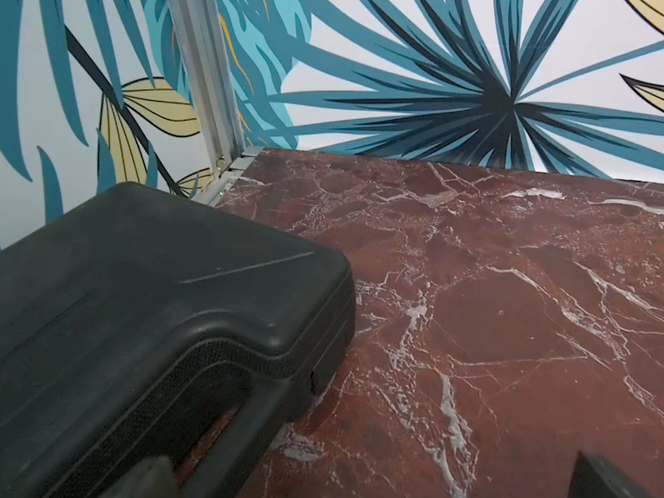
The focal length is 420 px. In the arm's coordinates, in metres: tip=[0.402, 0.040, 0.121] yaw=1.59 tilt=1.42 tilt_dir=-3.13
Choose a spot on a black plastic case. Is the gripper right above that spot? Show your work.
Black plastic case: at (33, 348)
Spot straight below the gripper: below the image
Gap right in the image ≈ -0.146 m
Gap up in the image ≈ 0.074 m
Image right, in the arm's axes = (cos(yaw), sin(yaw)) = (cos(1.59), sin(1.59)) = (-0.019, 1.000)
Image up, in the arm's axes = (-sin(yaw), cos(yaw)) = (-1.000, -0.019)
Move = gap right · image right + gap up · image up = -0.146 · (-0.019, 1.000) + 0.074 · (-1.000, -0.019) = (-0.071, -0.147) m
New position = tip + move = (0.402, 0.040) + (-0.071, -0.147) = (0.331, -0.107) m
Distance to move = √((-0.071)² + (-0.147)²) = 0.163 m
Lined up (within 0.02 m)? 0.163 ≥ 0.02, so no
